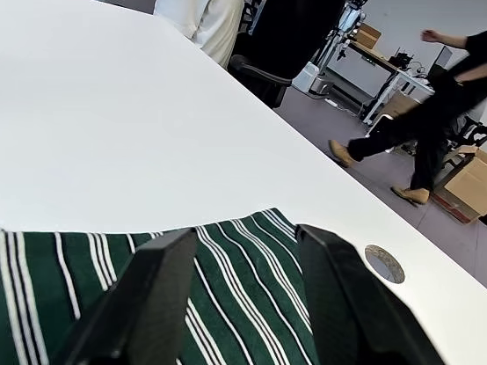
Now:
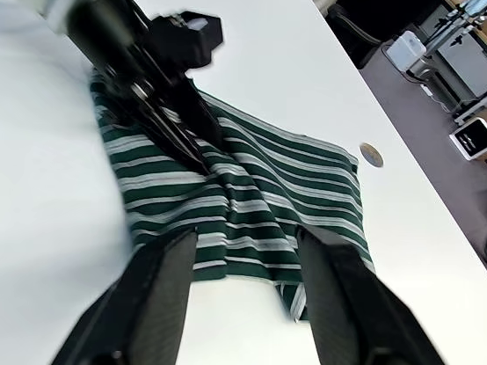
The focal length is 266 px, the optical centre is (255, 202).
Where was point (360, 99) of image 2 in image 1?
[315, 174]
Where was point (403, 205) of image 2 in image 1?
[438, 317]
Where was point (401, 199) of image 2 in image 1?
[430, 309]
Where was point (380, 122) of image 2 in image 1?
[349, 196]
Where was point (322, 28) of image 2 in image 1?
[234, 96]
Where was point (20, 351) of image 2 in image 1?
out of view
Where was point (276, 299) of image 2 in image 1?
out of view
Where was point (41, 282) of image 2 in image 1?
out of view
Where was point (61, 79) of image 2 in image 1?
out of view
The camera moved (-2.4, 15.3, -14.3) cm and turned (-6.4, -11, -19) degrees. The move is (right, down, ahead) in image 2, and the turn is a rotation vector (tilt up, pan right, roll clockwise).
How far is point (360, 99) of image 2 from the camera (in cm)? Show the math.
In image 1: (315, 174)
Lens distortion: small
With the camera's turn undone = (315, 174) rotated by (6.4, 11, 19) degrees = (384, 173)
Shift in y = 173 - 99 = 74 px
Pixels from centre = 173 - 202 = -29 px
Depth = (focal length · move down - pixels from centre · move ahead) / shift = (266 · 15.3 - (-29) · (-14.3)) / 74 = (4069.8 - 414.7) / 74 = 3655.1 / 74 = 49.4 cm
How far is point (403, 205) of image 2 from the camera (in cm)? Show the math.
In image 1: (438, 317)
Lens distortion: small
With the camera's turn undone = (438, 317) rotated by (6.4, 11, 19) degrees = (460, 363)
Shift in y = 363 - 205 = 158 px
Pixels from centre = 363 - 202 = 161 px
Depth = (focal length · move down - pixels from centre · move ahead) / shift = (266 · 15.3 - 161 · (-14.3)) / 158 = (4069.8 - (-2302.3)) / 158 = 6372.1 / 158 = 40.3 cm
